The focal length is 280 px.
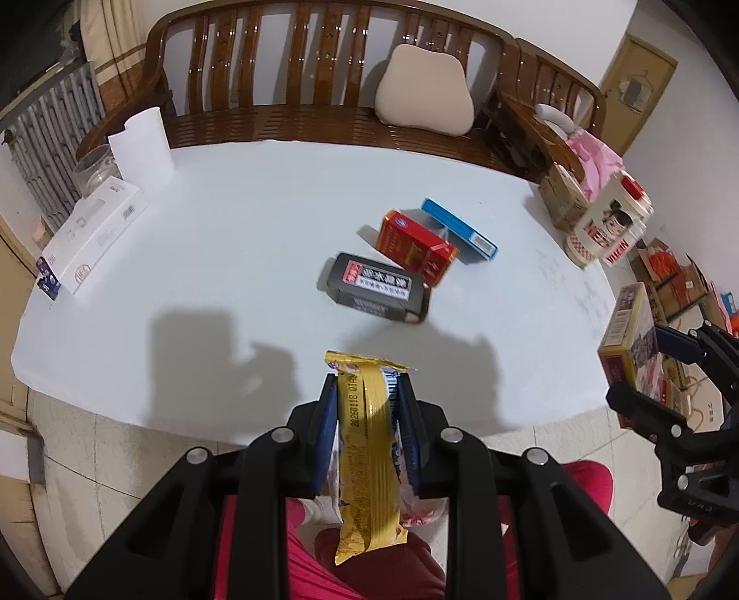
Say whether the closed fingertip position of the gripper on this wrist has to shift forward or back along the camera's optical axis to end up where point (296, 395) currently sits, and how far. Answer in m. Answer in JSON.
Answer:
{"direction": "forward", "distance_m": 0.124}

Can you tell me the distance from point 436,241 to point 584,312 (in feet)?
0.98

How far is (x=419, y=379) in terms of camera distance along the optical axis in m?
0.28

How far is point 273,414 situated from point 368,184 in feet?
1.13

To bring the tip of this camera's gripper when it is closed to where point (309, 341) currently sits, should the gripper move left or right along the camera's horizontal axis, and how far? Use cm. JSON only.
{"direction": "left", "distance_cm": 5.7}

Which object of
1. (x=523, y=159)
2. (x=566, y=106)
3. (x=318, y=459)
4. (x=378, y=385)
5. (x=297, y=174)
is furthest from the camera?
(x=566, y=106)

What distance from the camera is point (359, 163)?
432mm

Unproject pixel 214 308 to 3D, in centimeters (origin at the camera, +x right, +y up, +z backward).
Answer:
(-16.6, 0.2, -27.8)

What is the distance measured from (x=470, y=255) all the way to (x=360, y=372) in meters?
0.32

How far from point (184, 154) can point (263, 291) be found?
0.37 m

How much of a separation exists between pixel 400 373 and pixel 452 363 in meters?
0.20

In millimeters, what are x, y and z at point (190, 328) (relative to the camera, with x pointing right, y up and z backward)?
(-189, -20, -262)

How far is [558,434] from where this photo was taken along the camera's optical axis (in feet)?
2.61

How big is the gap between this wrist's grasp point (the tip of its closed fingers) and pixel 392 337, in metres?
0.17

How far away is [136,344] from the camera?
0.786ft

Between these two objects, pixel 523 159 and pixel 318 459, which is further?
pixel 523 159

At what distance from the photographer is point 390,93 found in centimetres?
85.3

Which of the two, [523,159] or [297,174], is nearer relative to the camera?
[297,174]

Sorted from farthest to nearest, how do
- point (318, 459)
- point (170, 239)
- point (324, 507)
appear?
1. point (324, 507)
2. point (170, 239)
3. point (318, 459)

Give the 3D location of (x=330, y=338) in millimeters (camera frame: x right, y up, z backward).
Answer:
(-38, -29, -286)

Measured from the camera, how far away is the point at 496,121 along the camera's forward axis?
0.97 m

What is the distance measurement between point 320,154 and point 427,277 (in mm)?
292

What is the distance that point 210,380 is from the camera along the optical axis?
9.59 inches

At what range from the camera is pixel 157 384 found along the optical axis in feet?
0.75

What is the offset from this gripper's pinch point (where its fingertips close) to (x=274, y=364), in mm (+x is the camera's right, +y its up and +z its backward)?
(-91, -18, -133)

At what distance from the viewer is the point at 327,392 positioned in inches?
4.08

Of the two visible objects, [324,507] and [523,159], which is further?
[523,159]
